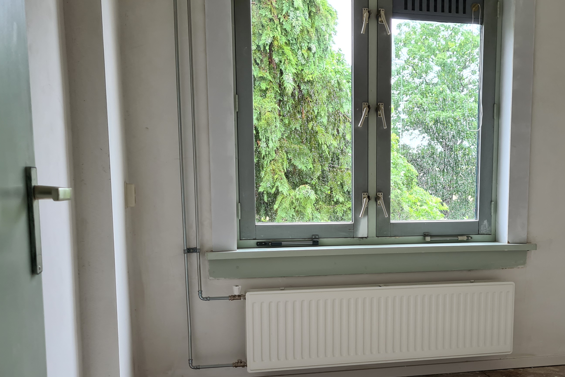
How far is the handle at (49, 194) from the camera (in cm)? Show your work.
Endpoints: (32, 191), (71, 194)
True span ≈ 6.3 cm
Apparent span = √((71 − 32)² + (194 − 191)²) = 39 px
Focal length ≈ 660 px
Distance from the camera = focal length × true span / apparent span = 660 × 6.3 / 39 = 106.6 cm
